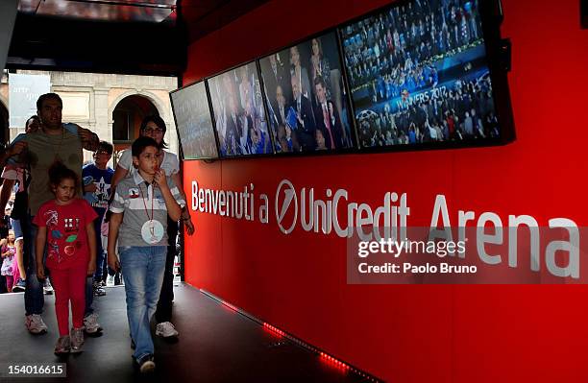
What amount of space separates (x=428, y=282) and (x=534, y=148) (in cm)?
100

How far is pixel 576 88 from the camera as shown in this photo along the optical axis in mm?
2645

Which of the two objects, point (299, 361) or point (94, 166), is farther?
point (94, 166)

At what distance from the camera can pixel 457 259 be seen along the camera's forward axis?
10.8ft

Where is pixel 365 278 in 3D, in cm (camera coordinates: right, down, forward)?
(44, 54, 404)

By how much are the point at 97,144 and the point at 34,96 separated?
6.00 m

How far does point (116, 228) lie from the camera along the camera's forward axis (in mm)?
4172

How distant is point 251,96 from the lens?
5.08 metres

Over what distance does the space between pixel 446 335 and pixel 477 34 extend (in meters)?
1.55

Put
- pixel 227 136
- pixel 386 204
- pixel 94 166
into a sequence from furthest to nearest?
pixel 94 166 → pixel 227 136 → pixel 386 204

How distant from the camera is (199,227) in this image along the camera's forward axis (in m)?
7.08

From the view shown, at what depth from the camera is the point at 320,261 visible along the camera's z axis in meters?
4.52

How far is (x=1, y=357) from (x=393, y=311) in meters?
2.72

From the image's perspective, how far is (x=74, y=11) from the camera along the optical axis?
21.3ft

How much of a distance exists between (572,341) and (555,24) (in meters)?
1.31

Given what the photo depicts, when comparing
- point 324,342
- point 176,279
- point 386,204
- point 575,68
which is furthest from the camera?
point 176,279

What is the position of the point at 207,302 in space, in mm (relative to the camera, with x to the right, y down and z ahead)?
(-839, 1076, 6352)

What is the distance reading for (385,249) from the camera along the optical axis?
3.78m

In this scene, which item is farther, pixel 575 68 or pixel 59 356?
pixel 59 356

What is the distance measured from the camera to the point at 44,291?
682 centimetres

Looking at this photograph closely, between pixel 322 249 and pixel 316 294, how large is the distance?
13.5 inches

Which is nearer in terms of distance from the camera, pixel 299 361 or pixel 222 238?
pixel 299 361

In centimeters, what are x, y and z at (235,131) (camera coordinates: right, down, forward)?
(-49, -51, 555)
